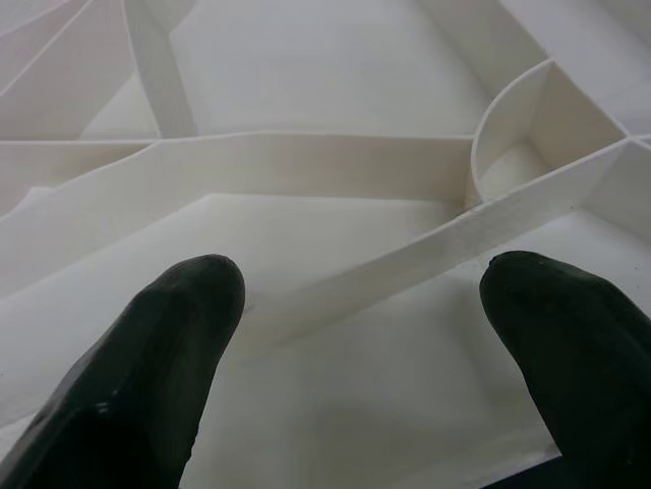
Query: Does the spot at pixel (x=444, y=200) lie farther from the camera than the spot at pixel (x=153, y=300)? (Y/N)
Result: Y.
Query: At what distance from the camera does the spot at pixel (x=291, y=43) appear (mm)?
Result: That's 181 mm.
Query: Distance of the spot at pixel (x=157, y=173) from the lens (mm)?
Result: I'd estimate 139 mm.
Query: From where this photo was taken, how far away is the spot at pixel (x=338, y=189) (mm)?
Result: The depth is 138 mm.
